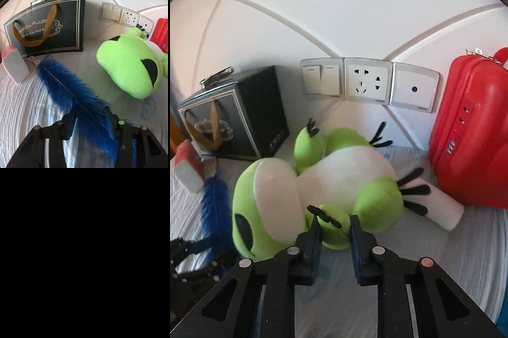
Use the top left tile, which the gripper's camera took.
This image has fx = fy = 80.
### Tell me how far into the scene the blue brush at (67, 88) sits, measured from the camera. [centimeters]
approx. 13.4 cm

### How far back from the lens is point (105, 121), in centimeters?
approx. 10.0 cm

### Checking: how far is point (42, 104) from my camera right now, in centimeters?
approx. 13.3 cm

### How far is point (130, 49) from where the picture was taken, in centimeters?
approx. 9.0 cm

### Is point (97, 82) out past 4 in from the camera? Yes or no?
yes

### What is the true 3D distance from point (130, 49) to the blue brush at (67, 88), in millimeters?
approx. 117 mm

